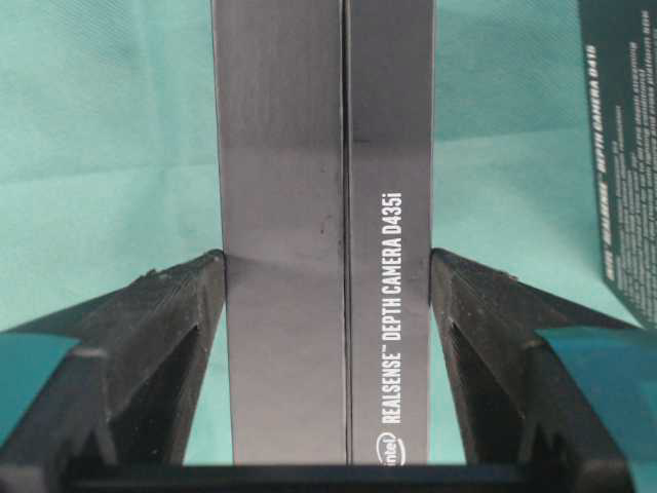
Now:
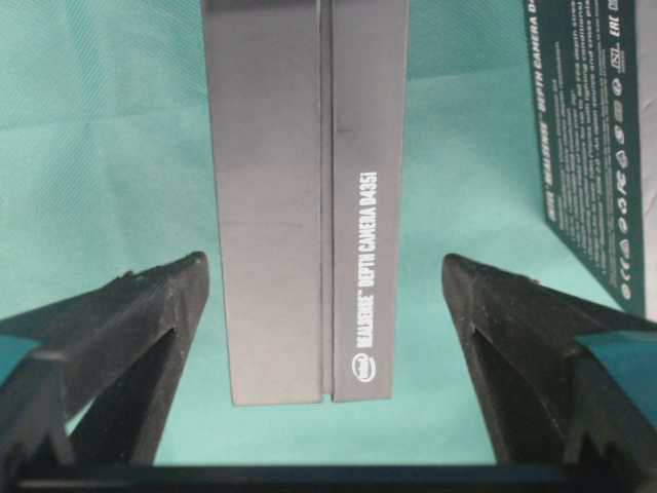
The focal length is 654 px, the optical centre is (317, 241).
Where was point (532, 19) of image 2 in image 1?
[593, 82]
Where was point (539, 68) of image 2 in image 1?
[599, 130]
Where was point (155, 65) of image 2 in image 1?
hidden
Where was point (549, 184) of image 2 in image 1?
[608, 243]
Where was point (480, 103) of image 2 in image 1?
[540, 162]
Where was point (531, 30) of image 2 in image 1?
[591, 93]
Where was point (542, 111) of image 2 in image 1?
[602, 172]
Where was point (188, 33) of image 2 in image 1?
hidden
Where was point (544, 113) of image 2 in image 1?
[604, 174]
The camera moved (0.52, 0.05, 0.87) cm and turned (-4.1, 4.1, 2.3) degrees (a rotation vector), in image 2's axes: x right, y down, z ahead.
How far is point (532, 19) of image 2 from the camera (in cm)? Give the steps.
Match in image 1: (593, 82)
Lens distortion: small
Without the rotation = (593, 82) rotated by (4.1, -4.1, -2.3) degrees = (537, 26)
Disparity in y = 26 - 19 = 7 px, too small to triangulate
Depth by eye ≈ 25.4 cm
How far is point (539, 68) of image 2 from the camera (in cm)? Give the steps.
Match in image 1: (599, 130)
Lens distortion: small
Without the rotation = (599, 130) rotated by (4.1, -4.1, -2.3) degrees = (543, 75)
Disparity in y = 75 - 68 = 7 px, too small to triangulate
Depth by eye ≈ 26.0 cm
